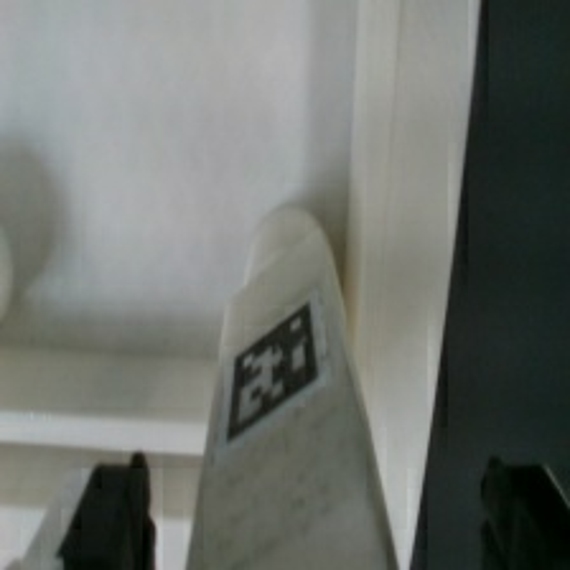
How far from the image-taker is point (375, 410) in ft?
0.420

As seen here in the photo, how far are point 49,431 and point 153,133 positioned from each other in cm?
6.8

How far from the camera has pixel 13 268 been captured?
143 mm

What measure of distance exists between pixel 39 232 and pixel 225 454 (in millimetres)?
102

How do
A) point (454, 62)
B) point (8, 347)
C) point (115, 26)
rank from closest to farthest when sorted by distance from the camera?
point (454, 62)
point (115, 26)
point (8, 347)

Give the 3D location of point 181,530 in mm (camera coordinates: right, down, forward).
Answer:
(-38, 50, 142)

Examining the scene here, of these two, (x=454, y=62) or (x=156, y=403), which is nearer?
(x=454, y=62)

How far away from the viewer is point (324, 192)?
14.0 cm

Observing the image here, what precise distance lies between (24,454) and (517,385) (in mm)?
188

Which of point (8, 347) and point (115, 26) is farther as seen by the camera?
point (8, 347)

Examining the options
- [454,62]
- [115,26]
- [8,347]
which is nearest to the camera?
[454,62]

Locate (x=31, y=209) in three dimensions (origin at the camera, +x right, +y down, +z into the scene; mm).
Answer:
(-89, -14, 139)

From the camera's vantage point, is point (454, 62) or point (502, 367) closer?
point (454, 62)

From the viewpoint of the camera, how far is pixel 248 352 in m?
0.094

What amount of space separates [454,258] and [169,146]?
4.09 inches

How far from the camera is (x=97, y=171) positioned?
13.7 centimetres

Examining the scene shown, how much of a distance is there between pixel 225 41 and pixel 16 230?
0.082 m

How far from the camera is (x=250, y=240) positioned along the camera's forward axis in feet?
0.468

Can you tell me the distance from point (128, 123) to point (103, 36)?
1.6 cm

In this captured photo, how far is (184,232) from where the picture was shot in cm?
14.2

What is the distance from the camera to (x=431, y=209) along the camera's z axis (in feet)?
0.374

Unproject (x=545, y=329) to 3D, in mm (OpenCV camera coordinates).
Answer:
(99, 11, 156)

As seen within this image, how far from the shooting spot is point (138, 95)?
0.432 feet
